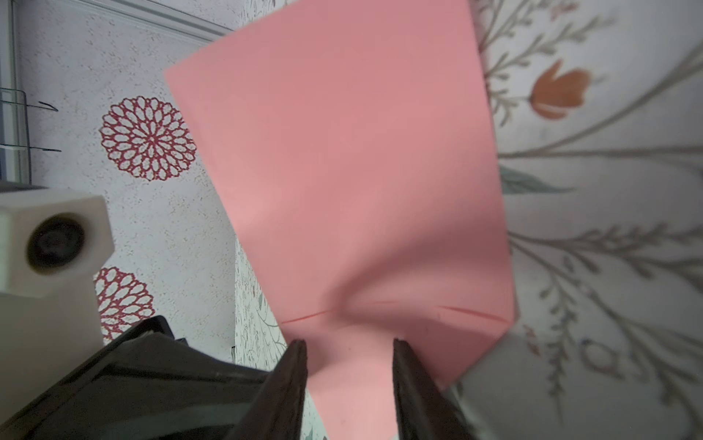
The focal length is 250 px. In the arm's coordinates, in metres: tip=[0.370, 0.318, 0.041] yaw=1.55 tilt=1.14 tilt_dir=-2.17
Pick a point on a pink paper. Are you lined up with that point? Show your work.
Pink paper: at (333, 104)
Where the gripper would land if it went straight down: (373, 346)
Gap right in the image ≈ 0.018 m (measured in the arm's xy plane; from this camera angle, the point appears left of the landing spot)
Gap up in the image ≈ 0.080 m
Image right, in the arm's axes = (cos(yaw), sin(yaw)) = (cos(1.55), sin(1.55)) = (0.021, 1.000)
Image up, in the arm's axes = (-sin(yaw), cos(yaw)) = (-1.000, 0.021)
Move = gap right × image right + gap up × image up = 0.018 × (0.021, 1.000) + 0.080 × (-1.000, 0.021) = (-0.080, 0.020) m
Target = tip + move = (0.370, 0.318) + (-0.080, 0.020) = (0.290, 0.338) m
Distance to move = √((-0.080)² + 0.020²) = 0.082 m
Lined up (within 0.02 m)? 0.082 ≥ 0.02, so no
